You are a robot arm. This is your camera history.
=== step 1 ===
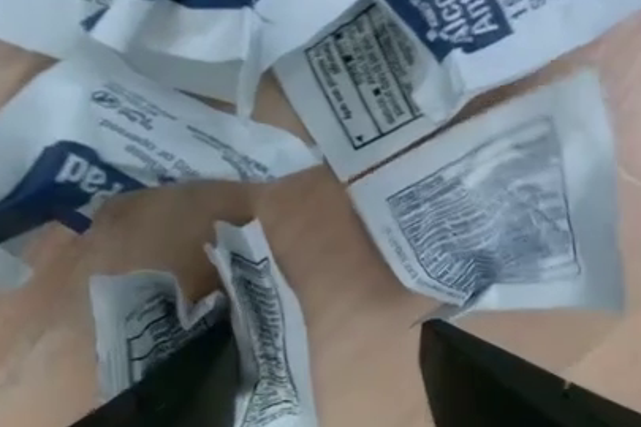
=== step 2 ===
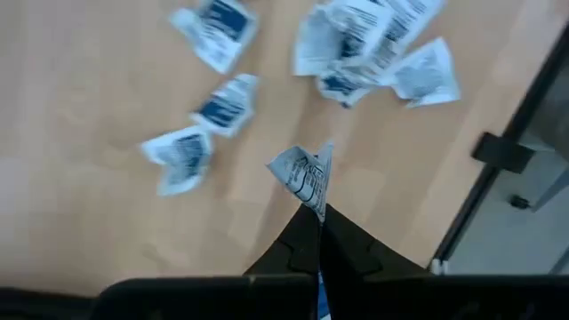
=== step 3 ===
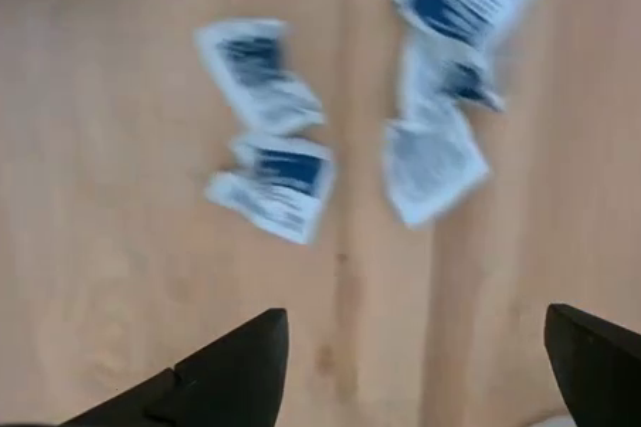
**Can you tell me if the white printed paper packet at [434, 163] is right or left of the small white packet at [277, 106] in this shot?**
right

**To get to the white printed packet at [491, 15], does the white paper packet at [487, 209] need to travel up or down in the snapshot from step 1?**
up

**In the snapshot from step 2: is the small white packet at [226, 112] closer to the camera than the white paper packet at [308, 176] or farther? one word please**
farther

